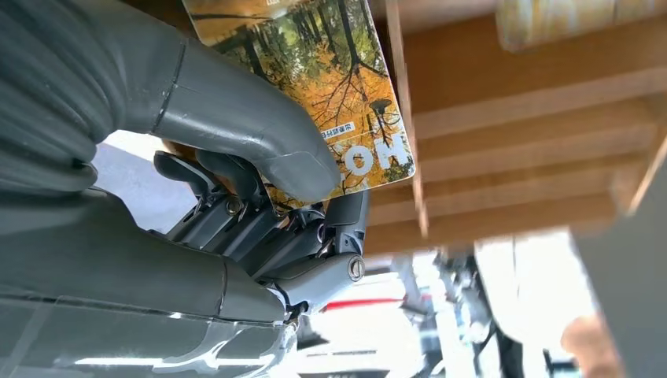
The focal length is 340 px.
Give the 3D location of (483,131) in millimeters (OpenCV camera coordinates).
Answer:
(75, -31, 169)

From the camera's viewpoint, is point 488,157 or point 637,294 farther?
point 637,294

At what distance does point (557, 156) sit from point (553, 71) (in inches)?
1.70

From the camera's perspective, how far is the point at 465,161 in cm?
17.4

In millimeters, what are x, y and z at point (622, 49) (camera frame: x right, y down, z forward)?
(132, -65, 152)

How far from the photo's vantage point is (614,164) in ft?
0.586

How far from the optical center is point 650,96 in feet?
0.499

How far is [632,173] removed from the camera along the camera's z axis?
0.179 m

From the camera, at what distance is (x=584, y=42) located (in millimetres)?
158

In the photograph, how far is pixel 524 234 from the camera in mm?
202

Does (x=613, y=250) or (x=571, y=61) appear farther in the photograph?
(x=613, y=250)

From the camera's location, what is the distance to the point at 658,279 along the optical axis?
0.743 feet

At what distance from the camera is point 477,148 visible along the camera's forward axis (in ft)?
0.555

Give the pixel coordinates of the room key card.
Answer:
(347, 87)

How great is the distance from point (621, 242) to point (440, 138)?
0.182 meters

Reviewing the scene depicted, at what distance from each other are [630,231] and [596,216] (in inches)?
3.15

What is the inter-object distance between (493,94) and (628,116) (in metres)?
0.065
